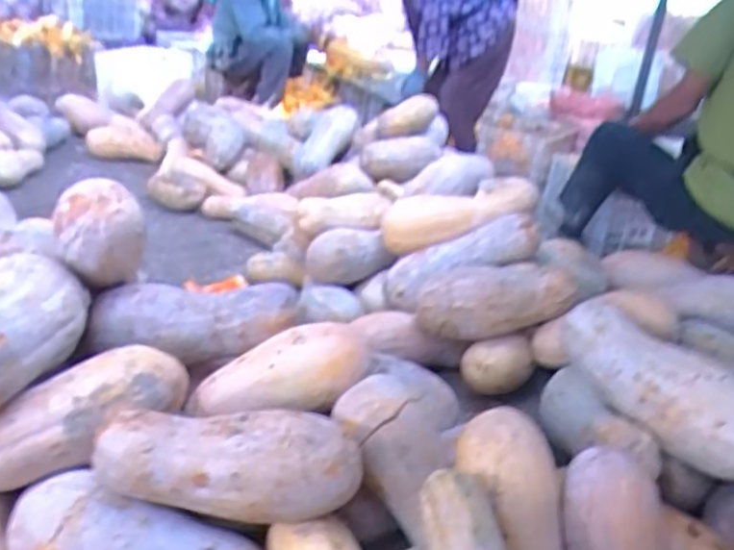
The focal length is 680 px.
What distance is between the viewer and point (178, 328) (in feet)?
3.935

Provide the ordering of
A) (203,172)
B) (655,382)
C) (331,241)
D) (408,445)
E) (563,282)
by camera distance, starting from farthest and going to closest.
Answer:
(203,172) > (331,241) > (563,282) > (655,382) > (408,445)

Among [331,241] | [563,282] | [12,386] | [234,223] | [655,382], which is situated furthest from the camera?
[234,223]

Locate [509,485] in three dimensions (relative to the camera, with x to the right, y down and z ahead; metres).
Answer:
(0.206, 0.304, 0.988)

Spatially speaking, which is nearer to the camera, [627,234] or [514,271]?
[514,271]

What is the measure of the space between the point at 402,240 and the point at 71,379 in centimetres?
93.4

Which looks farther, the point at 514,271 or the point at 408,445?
the point at 514,271

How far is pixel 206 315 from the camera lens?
47.41 inches

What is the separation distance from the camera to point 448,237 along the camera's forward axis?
171.4 cm

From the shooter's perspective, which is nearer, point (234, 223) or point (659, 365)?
point (659, 365)

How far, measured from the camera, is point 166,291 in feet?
4.051

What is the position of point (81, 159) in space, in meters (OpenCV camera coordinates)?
(-1.071, -0.435, 2.561)

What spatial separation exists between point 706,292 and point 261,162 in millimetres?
1441

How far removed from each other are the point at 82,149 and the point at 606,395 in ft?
7.214

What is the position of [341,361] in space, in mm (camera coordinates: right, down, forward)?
(-44, 146, 1156)

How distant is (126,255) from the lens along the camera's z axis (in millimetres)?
1207

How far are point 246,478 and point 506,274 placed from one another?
884mm

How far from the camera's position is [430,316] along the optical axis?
4.921 feet

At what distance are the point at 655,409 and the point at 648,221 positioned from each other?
1.354m

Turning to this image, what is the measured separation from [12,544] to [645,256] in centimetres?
166.0

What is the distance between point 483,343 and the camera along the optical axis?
151.7 cm

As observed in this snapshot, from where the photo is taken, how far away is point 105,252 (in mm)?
1183

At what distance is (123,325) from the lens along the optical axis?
1209 mm
